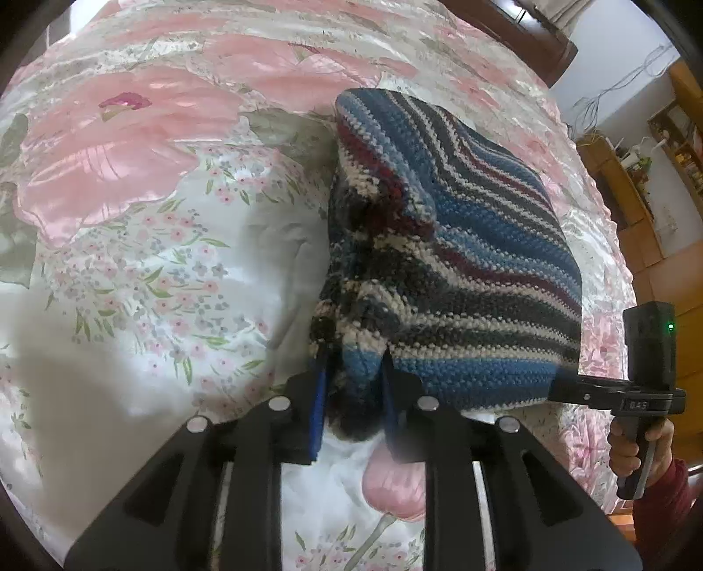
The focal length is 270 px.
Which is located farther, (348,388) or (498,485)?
(348,388)

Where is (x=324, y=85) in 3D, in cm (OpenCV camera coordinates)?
(-3.0, -20.5, 21.5)

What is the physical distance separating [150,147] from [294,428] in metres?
0.180

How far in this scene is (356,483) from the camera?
0.370ft

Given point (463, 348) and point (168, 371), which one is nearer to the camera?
point (168, 371)

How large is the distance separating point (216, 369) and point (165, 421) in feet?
0.117

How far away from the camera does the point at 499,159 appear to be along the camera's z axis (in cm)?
20.8

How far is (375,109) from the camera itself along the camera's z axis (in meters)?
0.150

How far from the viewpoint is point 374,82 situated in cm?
25.4

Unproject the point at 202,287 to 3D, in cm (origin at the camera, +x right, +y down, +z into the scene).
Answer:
(-7.2, -0.1, 11.4)

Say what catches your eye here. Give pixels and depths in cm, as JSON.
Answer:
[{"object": "folded striped knit garment", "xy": [462, 264], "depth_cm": 13.8}, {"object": "bed", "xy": [132, 264], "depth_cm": 9.8}]

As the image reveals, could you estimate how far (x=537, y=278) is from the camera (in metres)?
0.156

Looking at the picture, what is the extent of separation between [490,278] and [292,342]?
0.116 m

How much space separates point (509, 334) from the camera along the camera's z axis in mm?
138

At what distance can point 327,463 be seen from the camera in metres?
0.110

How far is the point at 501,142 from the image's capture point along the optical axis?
0.377 m

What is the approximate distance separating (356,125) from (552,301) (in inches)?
7.10

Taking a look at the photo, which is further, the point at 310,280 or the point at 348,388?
the point at 310,280
